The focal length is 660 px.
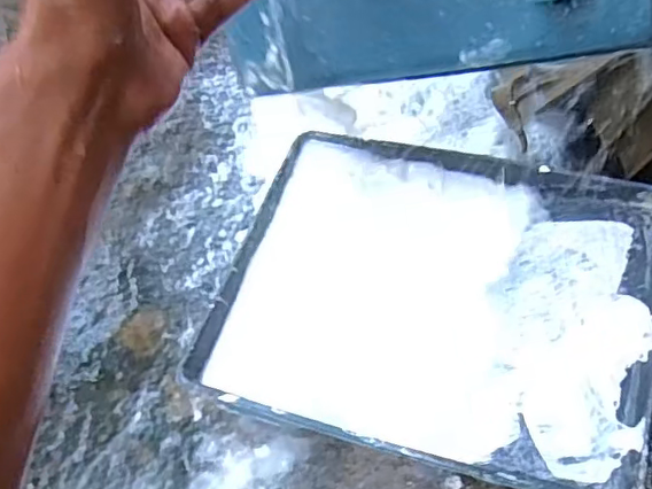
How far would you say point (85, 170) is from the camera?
10.28 inches

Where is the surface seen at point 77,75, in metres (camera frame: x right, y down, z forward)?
(-0.090, -0.062, 0.260)

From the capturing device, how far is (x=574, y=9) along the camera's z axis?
425 millimetres

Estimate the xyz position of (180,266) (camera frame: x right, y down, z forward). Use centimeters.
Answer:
(-13.8, 2.2, 67.1)

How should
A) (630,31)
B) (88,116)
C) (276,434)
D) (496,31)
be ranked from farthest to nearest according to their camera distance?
(276,434) > (496,31) > (630,31) > (88,116)

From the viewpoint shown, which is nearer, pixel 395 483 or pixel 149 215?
pixel 395 483

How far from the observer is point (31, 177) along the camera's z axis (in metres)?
0.244

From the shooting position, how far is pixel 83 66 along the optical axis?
261 mm

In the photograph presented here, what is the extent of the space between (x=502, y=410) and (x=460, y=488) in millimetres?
72

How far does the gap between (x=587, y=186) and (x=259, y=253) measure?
30.1 centimetres

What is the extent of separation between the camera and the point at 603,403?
0.474m

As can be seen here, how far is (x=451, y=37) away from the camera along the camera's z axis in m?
0.478

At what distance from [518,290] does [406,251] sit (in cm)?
10.9

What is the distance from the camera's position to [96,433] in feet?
1.948

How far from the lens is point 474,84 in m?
0.748

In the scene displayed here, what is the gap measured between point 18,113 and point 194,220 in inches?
17.82

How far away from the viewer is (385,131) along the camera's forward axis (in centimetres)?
74.4

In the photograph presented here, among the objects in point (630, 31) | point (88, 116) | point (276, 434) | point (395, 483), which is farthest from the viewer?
point (276, 434)

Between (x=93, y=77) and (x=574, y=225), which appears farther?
(x=574, y=225)

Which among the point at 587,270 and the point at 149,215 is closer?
the point at 587,270

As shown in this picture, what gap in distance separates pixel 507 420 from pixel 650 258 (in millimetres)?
180

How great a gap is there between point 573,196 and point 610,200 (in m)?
0.032

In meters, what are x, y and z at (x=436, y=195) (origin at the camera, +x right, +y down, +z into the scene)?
(0.105, -0.046, 0.618)
